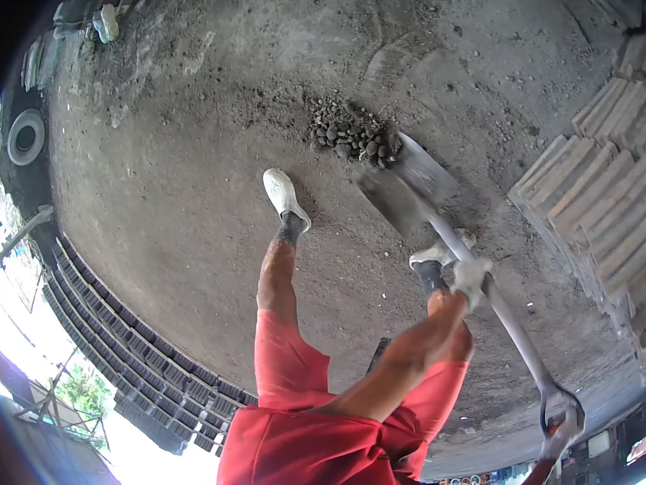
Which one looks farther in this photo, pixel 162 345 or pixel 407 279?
pixel 162 345

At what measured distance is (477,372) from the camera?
1136mm

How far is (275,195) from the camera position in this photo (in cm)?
83.7

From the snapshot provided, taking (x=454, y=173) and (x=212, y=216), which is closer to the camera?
(x=454, y=173)

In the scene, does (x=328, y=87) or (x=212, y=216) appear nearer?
(x=328, y=87)

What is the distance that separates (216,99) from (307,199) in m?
0.549

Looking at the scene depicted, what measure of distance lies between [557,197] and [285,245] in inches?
29.62

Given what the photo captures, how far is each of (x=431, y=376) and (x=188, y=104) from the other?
124.2 centimetres

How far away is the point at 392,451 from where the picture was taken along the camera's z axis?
0.327 meters

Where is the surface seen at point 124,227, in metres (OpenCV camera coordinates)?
(-1.424, -0.112, 1.339)

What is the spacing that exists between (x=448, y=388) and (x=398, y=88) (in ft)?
2.553

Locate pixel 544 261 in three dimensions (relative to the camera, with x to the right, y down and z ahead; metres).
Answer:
(0.851, 0.071, 0.673)

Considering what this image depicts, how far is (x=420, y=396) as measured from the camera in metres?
0.406

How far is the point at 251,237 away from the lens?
3.491ft

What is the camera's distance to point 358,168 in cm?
76.4

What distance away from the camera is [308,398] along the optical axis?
1.389 feet

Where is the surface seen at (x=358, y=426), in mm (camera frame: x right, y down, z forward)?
(29, 177, 189)

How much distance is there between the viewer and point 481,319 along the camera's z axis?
3.034ft

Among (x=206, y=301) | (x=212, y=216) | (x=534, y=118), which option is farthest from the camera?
(x=206, y=301)

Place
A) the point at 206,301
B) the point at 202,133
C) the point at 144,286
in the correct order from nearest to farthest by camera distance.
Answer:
the point at 202,133 → the point at 206,301 → the point at 144,286

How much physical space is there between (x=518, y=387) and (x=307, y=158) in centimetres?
204.3

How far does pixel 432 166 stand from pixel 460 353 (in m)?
0.507

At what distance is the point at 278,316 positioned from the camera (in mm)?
489
